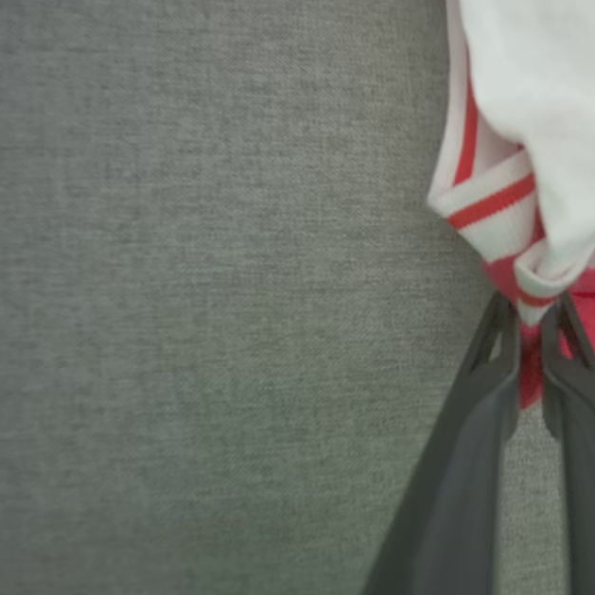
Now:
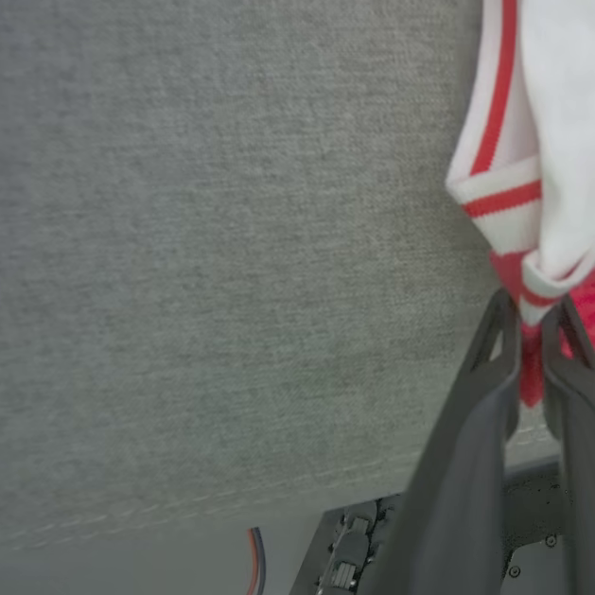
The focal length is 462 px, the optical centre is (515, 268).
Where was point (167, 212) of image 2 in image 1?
[150, 520]
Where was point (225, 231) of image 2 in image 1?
[206, 536]
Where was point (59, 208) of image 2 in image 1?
[42, 516]
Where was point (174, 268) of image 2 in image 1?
[151, 573]
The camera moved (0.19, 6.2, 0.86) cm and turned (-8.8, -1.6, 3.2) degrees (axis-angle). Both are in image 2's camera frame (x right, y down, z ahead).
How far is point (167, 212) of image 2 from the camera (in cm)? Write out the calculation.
Match in image 1: (150, 520)
Lens distortion: too large to triangulate
Depth ≈ 10.9 cm
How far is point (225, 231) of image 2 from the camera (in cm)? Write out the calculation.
Match in image 1: (206, 536)
Lens distortion: too large to triangulate
Depth ≈ 11.3 cm
